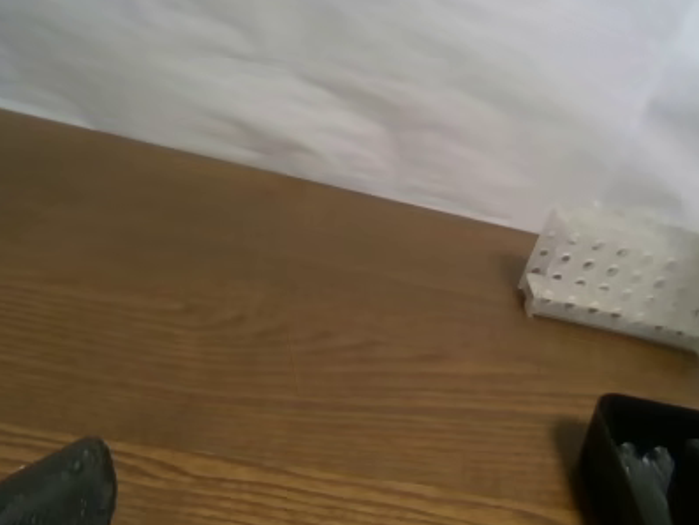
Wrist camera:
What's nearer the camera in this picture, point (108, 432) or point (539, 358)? point (108, 432)
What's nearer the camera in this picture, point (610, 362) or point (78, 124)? point (610, 362)
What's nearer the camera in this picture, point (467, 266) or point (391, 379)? point (391, 379)
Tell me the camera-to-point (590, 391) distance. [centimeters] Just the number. 42.1
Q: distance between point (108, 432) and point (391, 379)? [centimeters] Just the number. 17.4
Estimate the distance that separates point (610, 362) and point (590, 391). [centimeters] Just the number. 5.4
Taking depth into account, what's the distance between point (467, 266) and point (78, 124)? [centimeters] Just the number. 43.2
